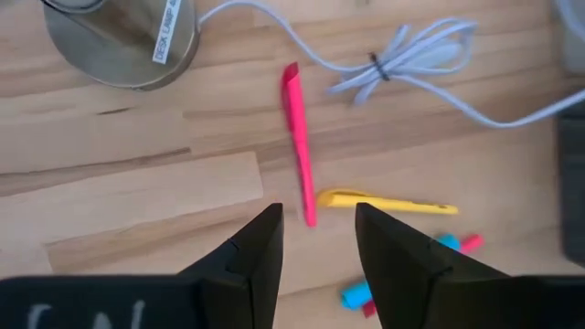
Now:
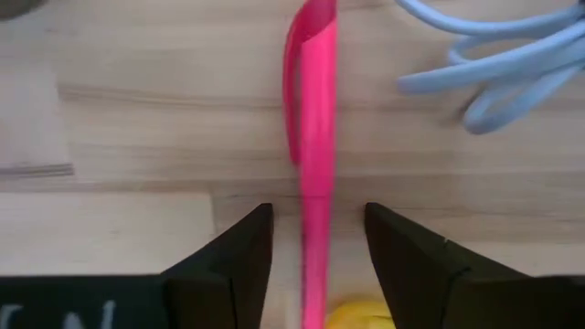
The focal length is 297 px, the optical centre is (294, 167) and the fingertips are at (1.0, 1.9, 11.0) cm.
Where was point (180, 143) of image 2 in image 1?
[240, 130]
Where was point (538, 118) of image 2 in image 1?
[379, 99]
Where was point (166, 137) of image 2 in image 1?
[233, 129]
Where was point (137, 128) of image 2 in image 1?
[220, 127]
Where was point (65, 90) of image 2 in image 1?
[186, 114]
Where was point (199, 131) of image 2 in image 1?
[248, 123]
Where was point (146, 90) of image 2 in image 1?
[223, 110]
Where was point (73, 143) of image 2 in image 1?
[190, 137]
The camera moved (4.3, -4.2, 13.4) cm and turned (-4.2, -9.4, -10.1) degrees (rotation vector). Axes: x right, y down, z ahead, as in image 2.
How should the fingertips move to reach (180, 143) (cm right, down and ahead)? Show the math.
Match in image 1: (240, 130)
Lens distortion: small
With the camera's turn undone = (240, 130) rotated by (4.2, 9.4, 10.1) degrees = (298, 104)
Shift in x = 298 − 180 = 118 px
Pixels from centre = 298 − 294 = 4 px
Depth = (focal length × move right − pixels from centre × move ahead) / shift = (297 × 4.3 − 4 × 13.4) / 118 = (1277.1 − 53.6) / 118 = 1223.5 / 118 = 10.4 cm
Right of the camera = (x − centre x) × depth / focal length = (180 − 294) × 10.4 / 297 = -4.0 cm
Down from the camera = (y − centre y) × depth / focal length = (143 − 167) × 10.4 / 297 = -0.8 cm
Offset = (right, down, depth) − fingertips = (-4.0, -0.8, 10.4) − (1.0, 1.9, 11.0) = (-5.0, -2.7, -0.6) cm
Would the fingertips close on that exact spot? no
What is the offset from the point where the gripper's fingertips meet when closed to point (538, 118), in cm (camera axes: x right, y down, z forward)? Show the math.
Match in image 1: (379, 99)
Lens distortion: small
With the camera's turn undone = (379, 99) rotated by (4.2, 9.4, 10.1) degrees = (451, 92)
Shift in x = 451 − 538 = -87 px
Pixels from centre = 451 − 294 = 157 px
Depth = (focal length × move right − pixels from centre × move ahead) / shift = (297 × 4.3 − 157 × 13.4) / (-87) = (1277.1 − 2103.8) / (-87) = -826.7 / (-87) = 9.5 cm
Right of the camera ≈ 8.0 cm
Down from the camera ≈ -1.6 cm
Offset = (right, down, depth) − fingertips = (8.0, -1.6, 9.5) − (1.0, 1.9, 11.0) = (7.0, -3.5, -1.5) cm
Would the fingertips close on that exact spot? no
